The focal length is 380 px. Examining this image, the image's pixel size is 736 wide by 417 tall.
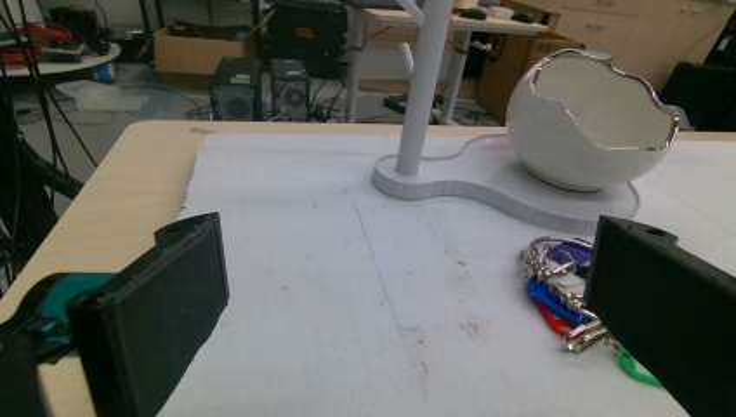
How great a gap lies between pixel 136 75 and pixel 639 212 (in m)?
2.850

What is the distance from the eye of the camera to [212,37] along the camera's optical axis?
2354mm

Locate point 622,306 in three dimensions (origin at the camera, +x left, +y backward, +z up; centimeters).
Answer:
(-5.6, -8.2, -2.2)

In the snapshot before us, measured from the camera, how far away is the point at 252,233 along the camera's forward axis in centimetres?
26.4

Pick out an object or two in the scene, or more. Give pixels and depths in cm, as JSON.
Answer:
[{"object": "keys", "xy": [563, 287], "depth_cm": 23.5}]

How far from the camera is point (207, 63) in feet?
7.411

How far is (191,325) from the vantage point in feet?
0.243

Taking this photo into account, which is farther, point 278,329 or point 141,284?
point 278,329

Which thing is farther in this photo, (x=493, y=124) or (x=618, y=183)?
(x=493, y=124)

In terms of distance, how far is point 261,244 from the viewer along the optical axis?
0.256 metres

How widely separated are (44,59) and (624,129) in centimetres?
266.5

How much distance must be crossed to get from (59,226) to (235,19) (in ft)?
9.390

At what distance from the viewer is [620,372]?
203mm

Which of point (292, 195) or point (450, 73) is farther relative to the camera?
point (450, 73)

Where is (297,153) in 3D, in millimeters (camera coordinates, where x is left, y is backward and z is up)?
(69, -370, 54)

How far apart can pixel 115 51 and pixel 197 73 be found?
56.2 centimetres

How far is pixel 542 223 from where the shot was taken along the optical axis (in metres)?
0.309

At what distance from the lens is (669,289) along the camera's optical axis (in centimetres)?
6.9
